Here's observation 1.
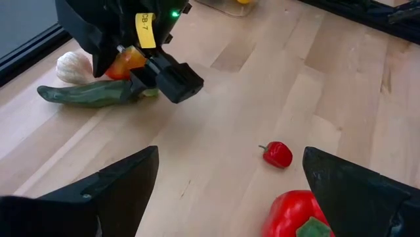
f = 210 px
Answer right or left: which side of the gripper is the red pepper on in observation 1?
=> right
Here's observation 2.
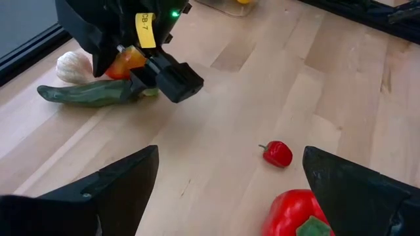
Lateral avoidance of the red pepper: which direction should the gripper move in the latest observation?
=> left
